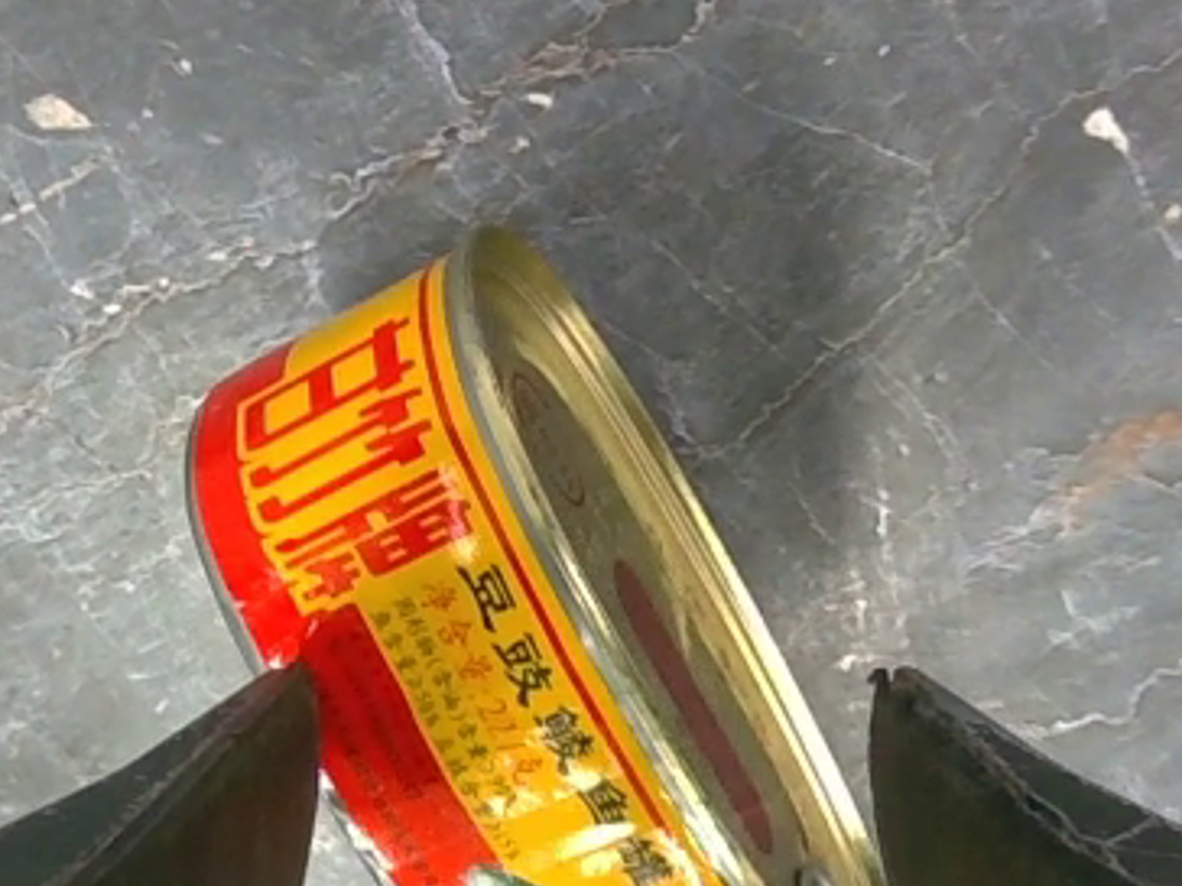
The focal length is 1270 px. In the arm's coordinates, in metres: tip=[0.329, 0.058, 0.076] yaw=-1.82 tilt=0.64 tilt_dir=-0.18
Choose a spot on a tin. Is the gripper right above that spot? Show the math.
Tin: pixel (582, 774)
Spot straight below the gripper: (591, 711)
Offset right in the image ≈ -0.001 m
Offset up in the image ≈ -0.008 m
Image right, in the arm's axes = (cos(yaw), sin(yaw)) = (cos(-1.82), sin(-1.82)) = (-0.247, -0.969)
Image up, in the arm's axes = (-sin(yaw), cos(yaw)) = (0.969, -0.247)
Move = offset right × image right + offset up × image up = -0.001 × (-0.247, -0.969) + (-0.008) × (0.969, -0.247) = (-0.008, 0.003) m
Goal = tip + move = (0.329, 0.058) + (-0.008, 0.003) = (0.321, 0.061) m
Distance to move = √((-0.008)² + 0.003²) = 0.009 m
Lined up (within 0.02 m)? 0.009 < 0.02, so yes
